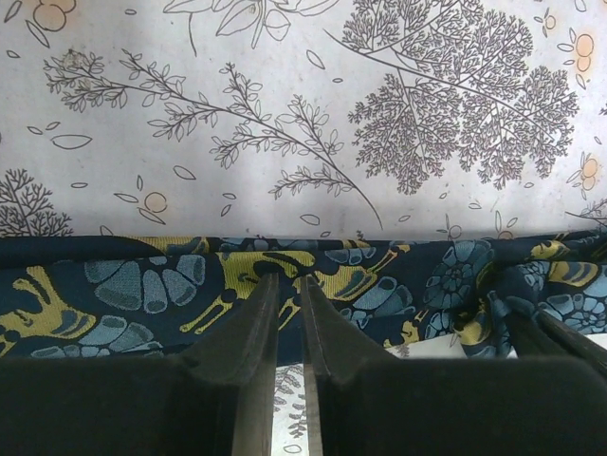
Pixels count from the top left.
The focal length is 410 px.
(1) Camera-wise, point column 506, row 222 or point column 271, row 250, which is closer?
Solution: That would be point column 271, row 250.
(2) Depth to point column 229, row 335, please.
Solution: 90 mm from the camera.
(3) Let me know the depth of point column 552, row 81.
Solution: That's 189 mm.
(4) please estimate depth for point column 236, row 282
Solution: Estimated at 144 mm.
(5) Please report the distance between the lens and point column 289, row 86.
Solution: Looks like 148 mm.
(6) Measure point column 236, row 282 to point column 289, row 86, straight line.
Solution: approx 73 mm
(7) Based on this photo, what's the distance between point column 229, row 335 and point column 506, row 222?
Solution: That's roughly 161 mm.
